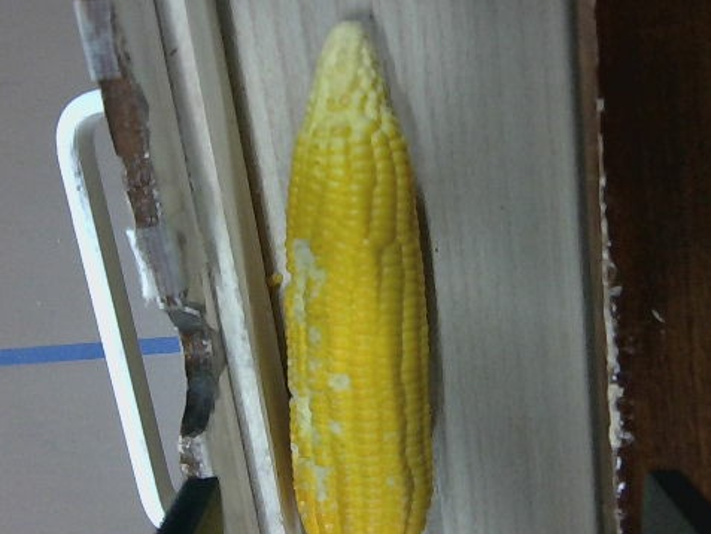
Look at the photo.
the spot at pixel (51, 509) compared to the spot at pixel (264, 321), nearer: The spot at pixel (264, 321)
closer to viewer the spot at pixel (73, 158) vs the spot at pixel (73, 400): The spot at pixel (73, 158)
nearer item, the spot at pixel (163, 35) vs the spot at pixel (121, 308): The spot at pixel (163, 35)
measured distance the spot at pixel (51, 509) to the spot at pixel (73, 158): 29 cm
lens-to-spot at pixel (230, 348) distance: 23 cm
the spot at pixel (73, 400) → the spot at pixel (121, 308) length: 20 cm
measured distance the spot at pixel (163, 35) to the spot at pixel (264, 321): 10 cm
